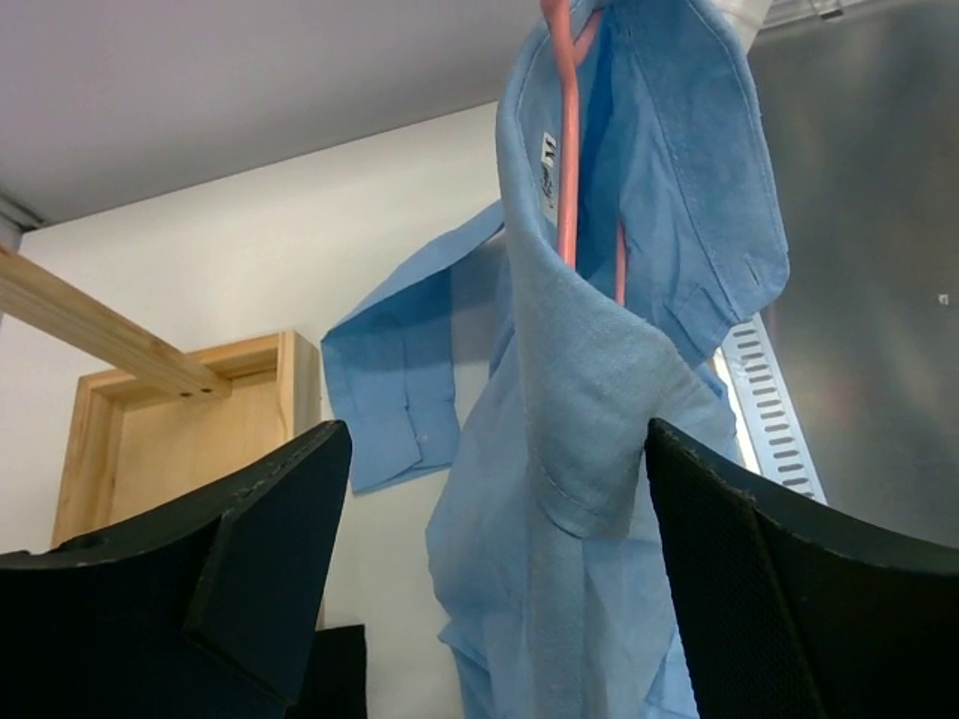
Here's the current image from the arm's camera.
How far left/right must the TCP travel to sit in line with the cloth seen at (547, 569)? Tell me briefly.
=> From here, 1.5 centimetres right.
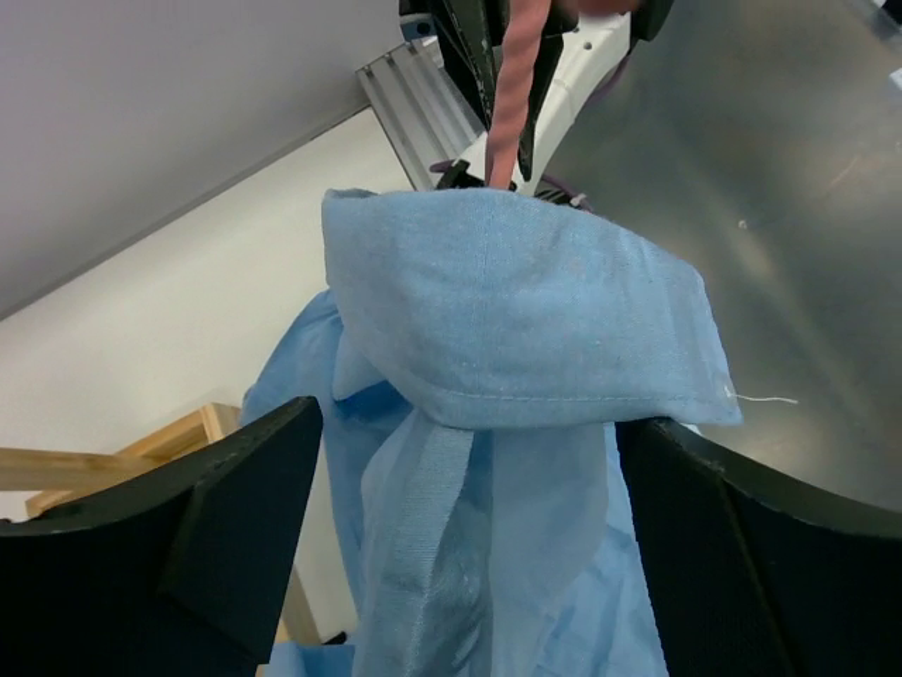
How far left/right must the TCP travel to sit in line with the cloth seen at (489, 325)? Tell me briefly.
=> From here, 0.5 centimetres right.
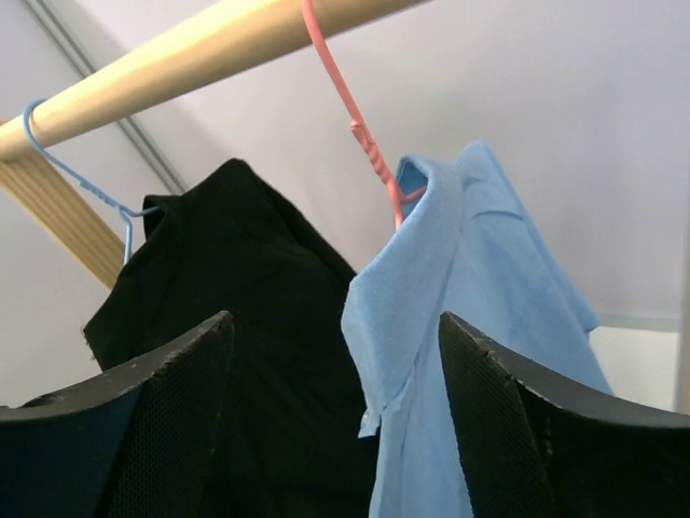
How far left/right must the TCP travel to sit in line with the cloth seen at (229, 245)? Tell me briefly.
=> From here, 11.6 centimetres left.
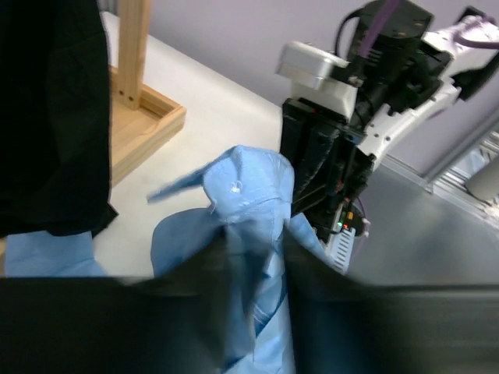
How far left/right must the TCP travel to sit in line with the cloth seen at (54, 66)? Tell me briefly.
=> From here, 12.2 centimetres left.
